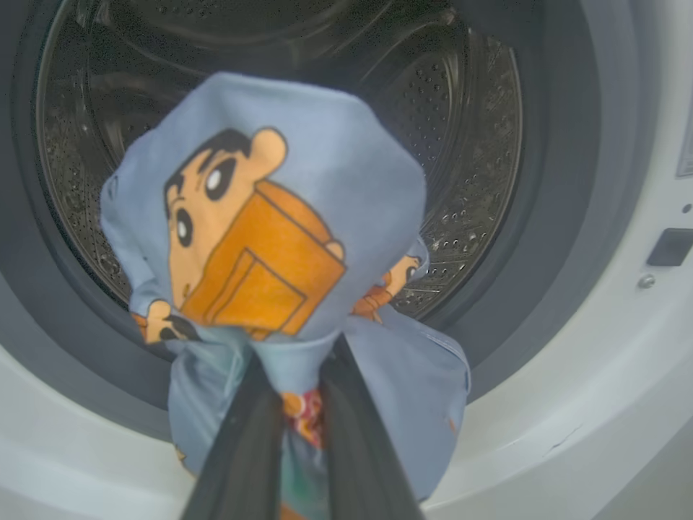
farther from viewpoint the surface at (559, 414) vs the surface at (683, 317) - The surface at (559, 414).
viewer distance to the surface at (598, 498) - 12.3 inches.
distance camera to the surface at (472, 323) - 9.4 inches.
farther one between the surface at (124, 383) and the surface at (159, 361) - The surface at (159, 361).
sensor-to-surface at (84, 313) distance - 7.7 inches.
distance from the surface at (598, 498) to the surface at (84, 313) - 16.6 inches.
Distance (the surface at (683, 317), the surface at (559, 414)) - 3.7 inches.
